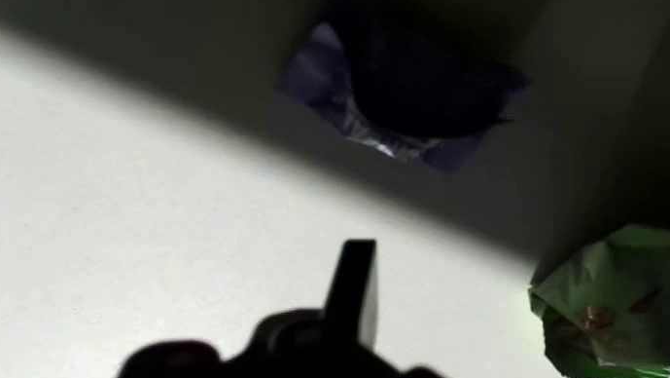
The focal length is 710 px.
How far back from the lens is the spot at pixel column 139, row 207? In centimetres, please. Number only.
25.4
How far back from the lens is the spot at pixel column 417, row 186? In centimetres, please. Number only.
24.9
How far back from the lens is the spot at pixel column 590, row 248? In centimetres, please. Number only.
22.7
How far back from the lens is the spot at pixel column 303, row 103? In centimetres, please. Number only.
23.3
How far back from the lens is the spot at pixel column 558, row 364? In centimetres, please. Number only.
26.2
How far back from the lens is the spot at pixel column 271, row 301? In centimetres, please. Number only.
27.7
